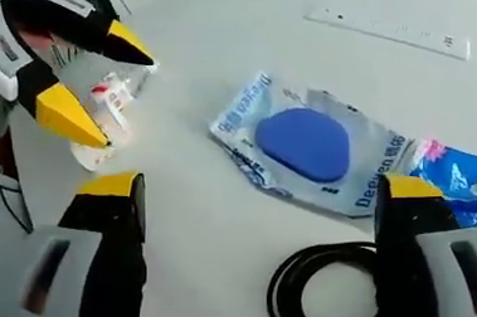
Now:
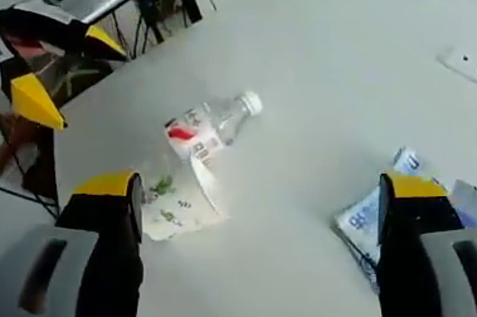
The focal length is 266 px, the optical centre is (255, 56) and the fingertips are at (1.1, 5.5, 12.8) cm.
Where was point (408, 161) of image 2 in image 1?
[261, 79]
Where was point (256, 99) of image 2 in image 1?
[164, 70]
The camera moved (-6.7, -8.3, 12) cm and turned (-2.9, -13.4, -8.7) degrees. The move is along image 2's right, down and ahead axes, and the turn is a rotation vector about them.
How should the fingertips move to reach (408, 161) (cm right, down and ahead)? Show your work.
In image 1: (261, 79)
Lens distortion: too large to triangulate
Estimated depth ≈ 21.2 cm
Right of the camera ≈ 14.9 cm
Down from the camera ≈ 10.2 cm
Offset = (right, down, depth) − fingertips = (14.9, 10.2, 21.2) − (1.1, 5.5, 12.8) = (13.8, 4.7, 8.4) cm
Between the fingers? no
